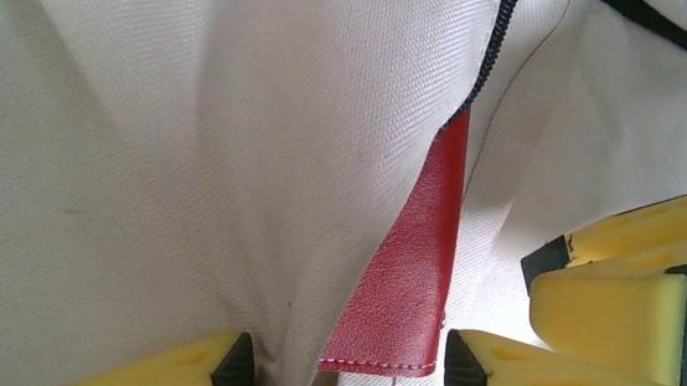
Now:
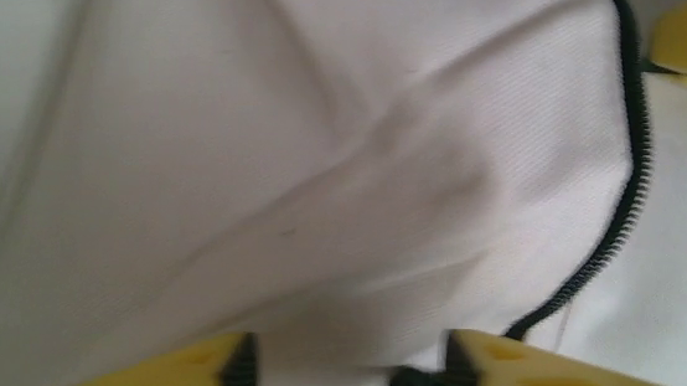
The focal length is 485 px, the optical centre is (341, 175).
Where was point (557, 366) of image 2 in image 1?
on the gripper
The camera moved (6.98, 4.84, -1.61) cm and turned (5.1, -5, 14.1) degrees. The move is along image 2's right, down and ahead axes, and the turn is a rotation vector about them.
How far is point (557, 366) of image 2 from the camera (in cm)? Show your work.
In image 1: it moves with the camera, so can't triangulate
Depth by eye: about 7.2 cm
